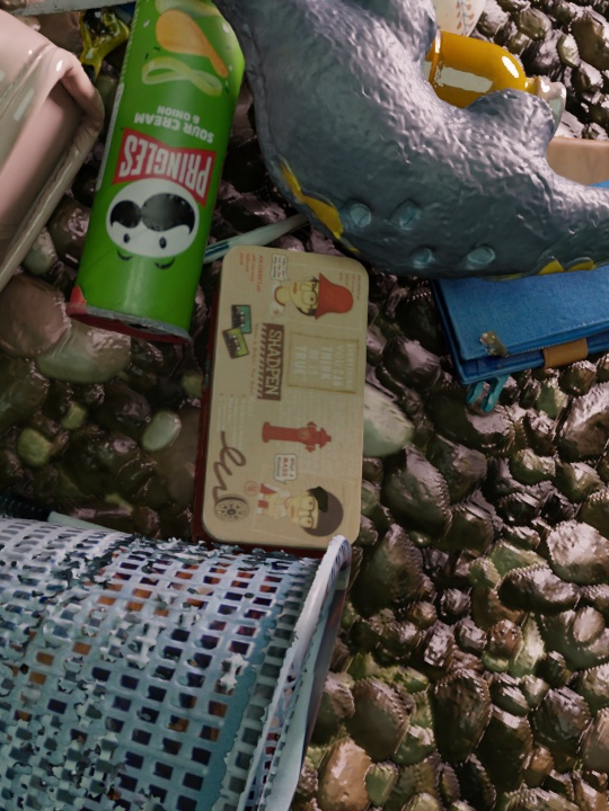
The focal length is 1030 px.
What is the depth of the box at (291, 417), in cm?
59.2
